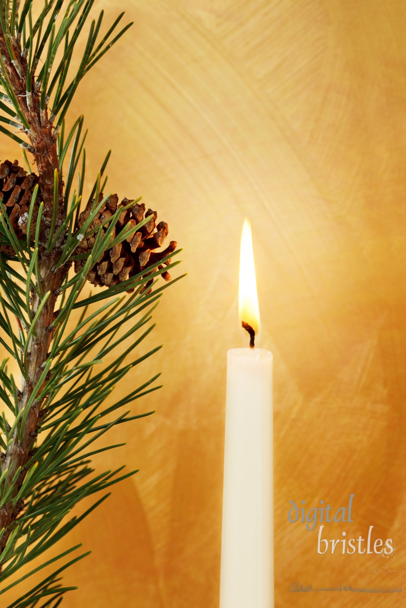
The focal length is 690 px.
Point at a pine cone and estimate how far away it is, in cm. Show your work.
Position in the image: (127, 249)
Endpoints: (75, 261), (167, 232)
Apparent size = √((167 − 75)² + (261 − 232)²) = 96 px
Actual size ≈ 4.4 cm
Distance = focal length × actual size / apparent size = 690 × 4.4 / 96 = 31.6 cm
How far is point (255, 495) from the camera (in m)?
0.277
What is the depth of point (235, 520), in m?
0.278
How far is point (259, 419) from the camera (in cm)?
28.0
